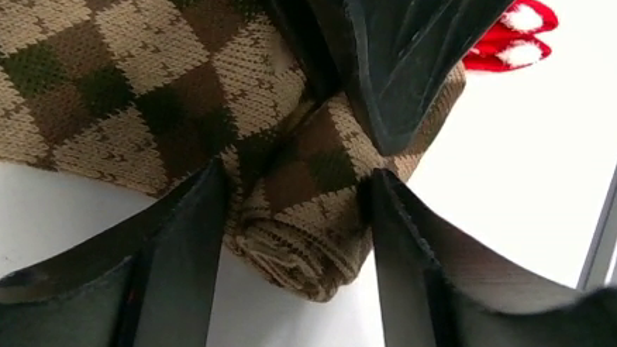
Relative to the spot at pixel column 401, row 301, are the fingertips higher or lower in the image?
higher
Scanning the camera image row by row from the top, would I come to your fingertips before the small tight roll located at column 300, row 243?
yes
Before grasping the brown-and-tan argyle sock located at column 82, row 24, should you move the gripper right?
no
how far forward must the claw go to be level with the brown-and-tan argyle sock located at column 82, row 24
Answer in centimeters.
2.5
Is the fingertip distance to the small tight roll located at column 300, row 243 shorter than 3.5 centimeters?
yes
